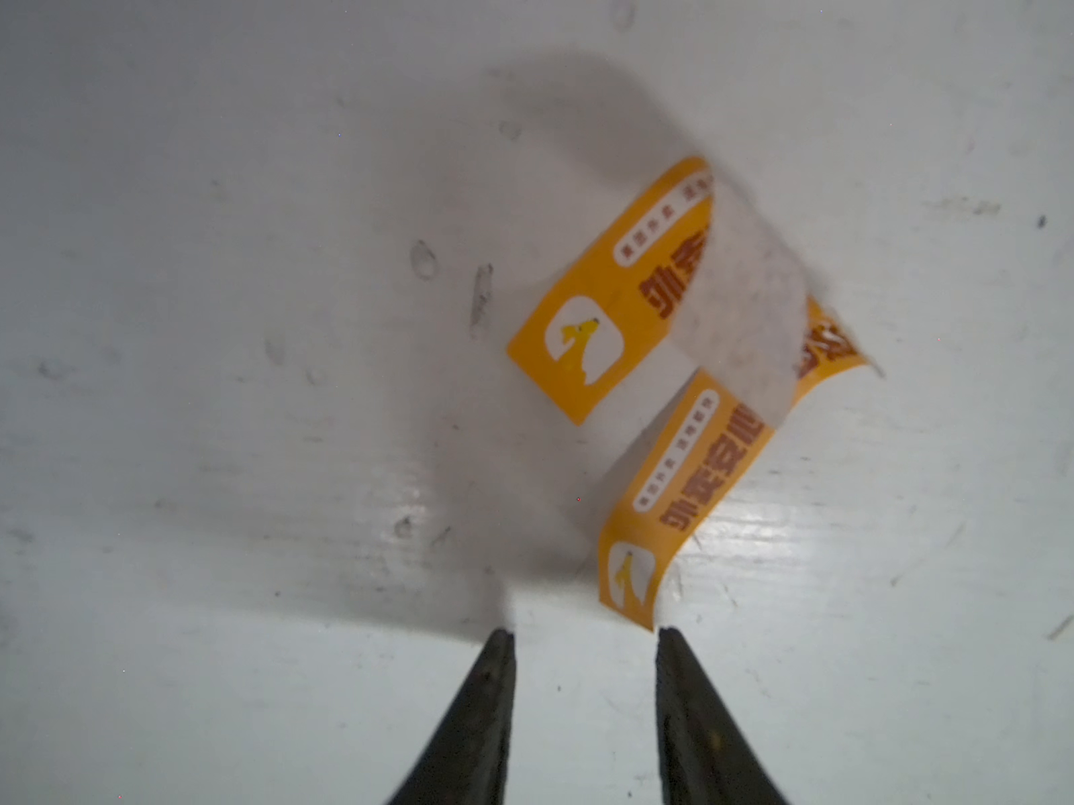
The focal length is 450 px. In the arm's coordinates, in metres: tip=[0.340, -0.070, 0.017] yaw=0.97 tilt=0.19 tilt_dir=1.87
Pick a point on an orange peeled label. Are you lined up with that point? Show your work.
Orange peeled label: at (623, 308)
Where the gripper would land: (580, 628)
Error right in the picture: about 0.008 m
Error up in the picture: about 0.066 m
Picture right, in the arm's axes = (cos(yaw), sin(yaw)) = (cos(0.97), sin(0.97)) = (0.565, 0.825)
Picture up, in the arm's axes = (-sin(yaw), cos(yaw)) = (-0.825, 0.565)
Move = error right * picture right + error up * picture up = 0.008 * (0.565, 0.825) + 0.066 * (-0.825, 0.565) = (-0.050, 0.044) m
Goal = tip + move = (0.340, -0.070) + (-0.050, 0.044) = (0.290, -0.026) m
Distance to move = sqrt((-0.050)^2 + 0.044^2) = 0.067 m
Lined up (within 0.02 m)? 0.067 >= 0.02, so no
